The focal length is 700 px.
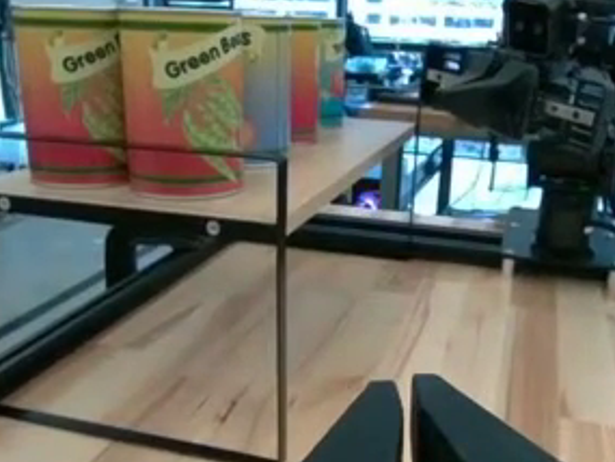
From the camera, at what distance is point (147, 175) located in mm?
396

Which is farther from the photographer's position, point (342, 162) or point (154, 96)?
point (342, 162)

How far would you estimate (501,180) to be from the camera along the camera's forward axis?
318.5cm

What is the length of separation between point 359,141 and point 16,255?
2.89m

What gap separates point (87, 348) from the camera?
1.778ft

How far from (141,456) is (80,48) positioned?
0.23 m

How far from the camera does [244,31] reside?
0.45 metres

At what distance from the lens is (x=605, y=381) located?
508 millimetres

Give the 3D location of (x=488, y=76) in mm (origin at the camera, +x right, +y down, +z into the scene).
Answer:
(146, -123, 564)

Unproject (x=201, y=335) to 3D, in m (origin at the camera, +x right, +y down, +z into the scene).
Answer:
(-0.085, 0.086, 0.569)

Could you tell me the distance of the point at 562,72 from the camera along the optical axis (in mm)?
575

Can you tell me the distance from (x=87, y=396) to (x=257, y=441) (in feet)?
0.42

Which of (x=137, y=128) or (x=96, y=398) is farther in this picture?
(x=96, y=398)

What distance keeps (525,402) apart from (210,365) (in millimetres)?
230

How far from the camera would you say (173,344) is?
1.805 ft

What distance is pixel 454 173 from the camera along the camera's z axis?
3.15 metres

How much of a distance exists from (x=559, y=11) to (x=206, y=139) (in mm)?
336

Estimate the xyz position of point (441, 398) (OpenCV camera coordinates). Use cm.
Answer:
(1.8, 2.3, 9.4)

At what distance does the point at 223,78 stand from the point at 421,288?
1.167 feet

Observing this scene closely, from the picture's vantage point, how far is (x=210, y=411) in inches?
18.05

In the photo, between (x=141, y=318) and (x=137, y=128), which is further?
(x=141, y=318)

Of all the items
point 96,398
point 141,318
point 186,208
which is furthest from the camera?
point 141,318

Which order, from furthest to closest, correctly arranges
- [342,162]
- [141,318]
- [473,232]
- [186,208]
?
[473,232] → [141,318] → [342,162] → [186,208]
